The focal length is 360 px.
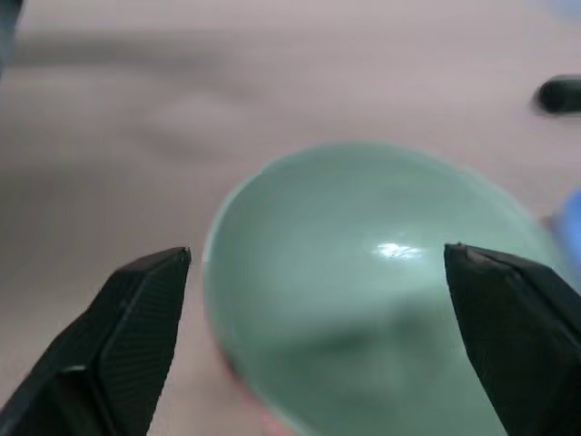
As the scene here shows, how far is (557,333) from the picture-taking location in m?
0.059

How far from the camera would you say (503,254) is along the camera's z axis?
0.081 metres

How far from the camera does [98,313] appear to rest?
6.3 centimetres

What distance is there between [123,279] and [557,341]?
79mm

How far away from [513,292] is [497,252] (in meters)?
0.017

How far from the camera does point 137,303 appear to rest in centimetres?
6.7

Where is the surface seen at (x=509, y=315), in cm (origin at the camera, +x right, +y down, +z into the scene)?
(4.4, 1.9, 6.9)

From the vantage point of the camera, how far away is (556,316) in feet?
0.200

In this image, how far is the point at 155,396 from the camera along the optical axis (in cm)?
7.5

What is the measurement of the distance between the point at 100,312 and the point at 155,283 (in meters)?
0.014

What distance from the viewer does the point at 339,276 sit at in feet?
0.560

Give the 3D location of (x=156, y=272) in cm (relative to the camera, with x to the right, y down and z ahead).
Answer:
(-2.8, 1.2, 7.7)

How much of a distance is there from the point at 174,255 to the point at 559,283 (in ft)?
0.274

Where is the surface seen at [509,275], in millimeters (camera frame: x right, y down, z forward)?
(45, 11, 71)

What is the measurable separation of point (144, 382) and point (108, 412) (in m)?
0.011

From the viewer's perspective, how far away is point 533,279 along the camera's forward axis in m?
0.068

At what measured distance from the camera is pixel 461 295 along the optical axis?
9.1 cm
